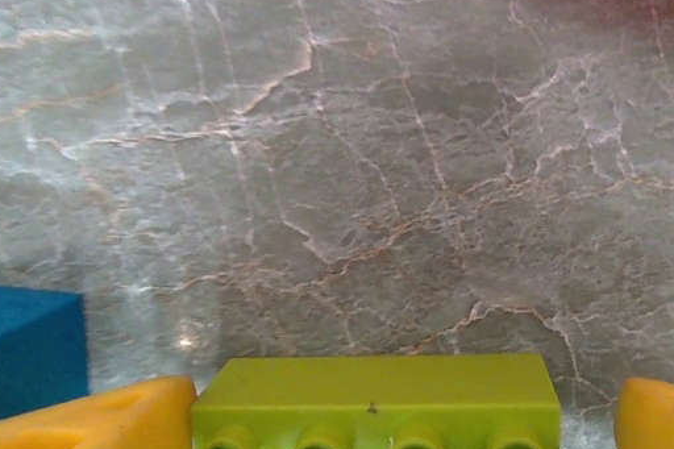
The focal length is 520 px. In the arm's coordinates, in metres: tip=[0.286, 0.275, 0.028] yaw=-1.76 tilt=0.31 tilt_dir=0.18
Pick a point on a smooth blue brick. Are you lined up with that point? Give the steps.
Smooth blue brick: at (34, 350)
Spot straight below the gripper: (408, 402)
Gap right in the picture ≈ -0.069 m
Gap up in the picture ≈ 0.009 m
Picture right, in the arm's axes = (cos(yaw), sin(yaw)) = (cos(-1.76), sin(-1.76)) = (-0.188, -0.982)
Picture up, in the arm's axes = (-sin(yaw), cos(yaw)) = (0.982, -0.188)
Move = gap right · picture right + gap up · picture up = -0.069 · (-0.188, -0.982) + 0.009 · (0.982, -0.188) = (0.022, 0.066) m
Target = tip + move = (0.286, 0.275) + (0.022, 0.066) = (0.308, 0.341) m
Distance to move = √(0.022² + 0.066²) = 0.070 m
Lined up (within 0.02 m)? 0.070 ≥ 0.02, so no
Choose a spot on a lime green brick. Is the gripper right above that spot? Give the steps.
Lime green brick: at (377, 443)
Spot straight below the gripper: (408, 402)
Gap right in the picture ≈ -0.003 m
Gap up in the picture ≈ 0.000 m
Picture right, in the arm's axes = (cos(yaw), sin(yaw)) = (cos(-1.76), sin(-1.76)) = (-0.188, -0.982)
Picture up, in the arm's axes = (-sin(yaw), cos(yaw)) = (0.982, -0.188)
Move = gap right · picture right + gap up · picture up = -0.003 · (-0.188, -0.982) + 0.000 · (0.982, -0.188) = (0.001, 0.003) m
Target = tip + move = (0.286, 0.275) + (0.001, 0.003) = (0.287, 0.278) m
Distance to move = √(0.001² + 0.003²) = 0.003 m
Lined up (within 0.02 m)? 0.003 < 0.02, so yes
